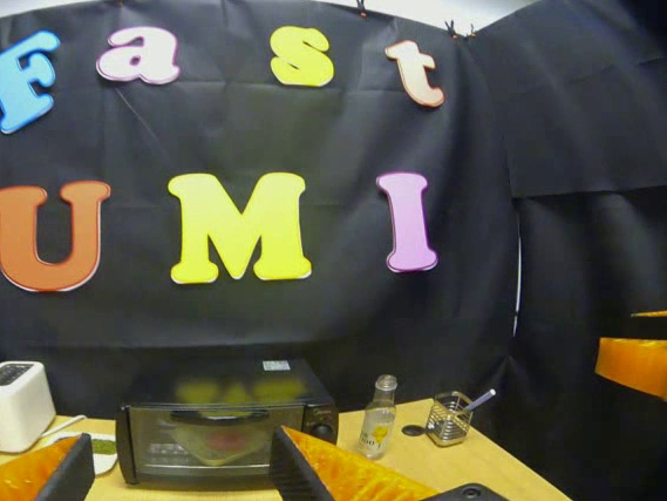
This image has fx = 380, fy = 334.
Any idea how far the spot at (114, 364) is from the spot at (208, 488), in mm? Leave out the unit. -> 417
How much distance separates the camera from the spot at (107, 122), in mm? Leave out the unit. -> 737
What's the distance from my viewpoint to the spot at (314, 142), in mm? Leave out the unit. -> 926
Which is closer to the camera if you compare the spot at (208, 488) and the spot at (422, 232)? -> spot at (208, 488)
